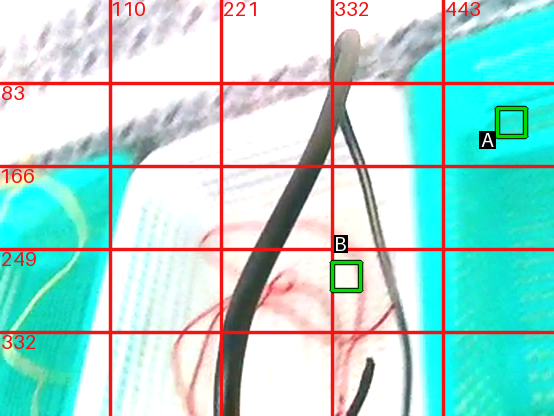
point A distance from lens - 54.0 cm.
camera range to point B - 54.9 cm.
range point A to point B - 18.4 cm.
